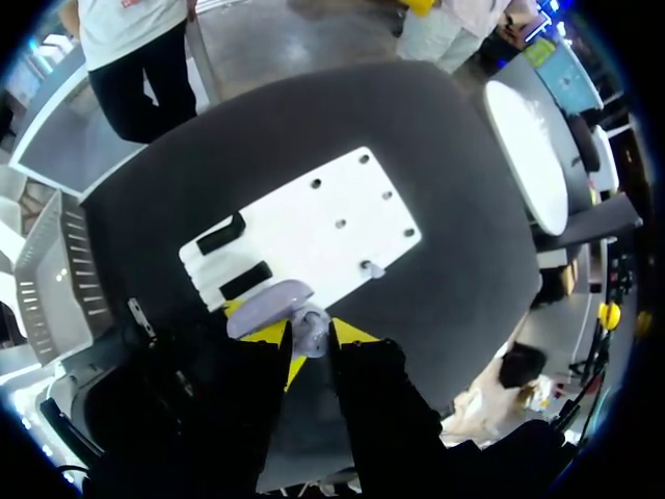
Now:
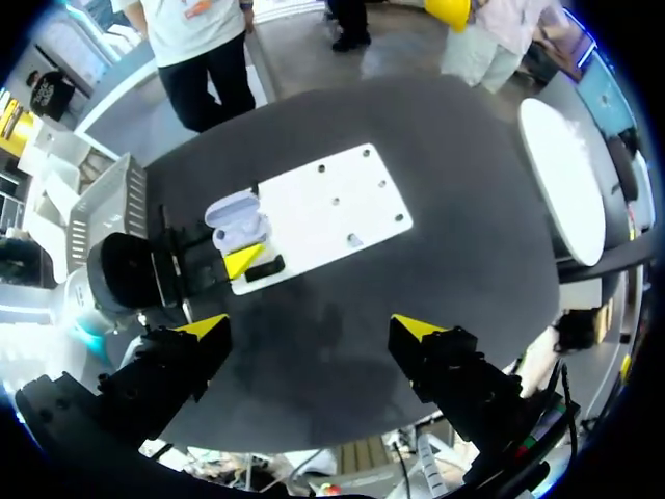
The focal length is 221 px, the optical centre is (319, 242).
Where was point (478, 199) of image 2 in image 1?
[471, 197]
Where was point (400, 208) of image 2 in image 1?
[408, 221]
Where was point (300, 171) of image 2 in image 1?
[291, 188]
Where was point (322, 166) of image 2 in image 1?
[317, 181]
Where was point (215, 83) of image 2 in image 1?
[151, 82]
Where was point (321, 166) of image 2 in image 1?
[316, 181]
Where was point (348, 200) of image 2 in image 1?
[355, 219]
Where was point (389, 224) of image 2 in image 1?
[399, 240]
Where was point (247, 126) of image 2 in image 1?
[208, 133]
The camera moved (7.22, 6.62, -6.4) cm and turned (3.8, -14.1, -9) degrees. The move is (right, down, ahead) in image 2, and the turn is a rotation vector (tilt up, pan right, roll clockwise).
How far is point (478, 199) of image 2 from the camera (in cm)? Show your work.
Match in image 1: (471, 197)
Lens distortion: too large to triangulate
Estimated depth ≈ 31.7 cm
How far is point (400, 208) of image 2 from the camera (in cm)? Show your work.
Match in image 1: (408, 221)
Lens distortion: small
With the camera's turn undone = (408, 221) rotated by (-3.8, 14.1, 9) degrees = (481, 255)
Parallax in x = 481 − 400 = 81 px
Pixels from centre = 481 − 319 = 162 px
Depth = (focal length × move right − pixels from centre × move ahead) / parallax = (221 × 7.22 − 162 × (-6.4)) / 81 = (1595.62 − (-1036.8)) / 81 = 2632.42 / 81 = 32.5 cm
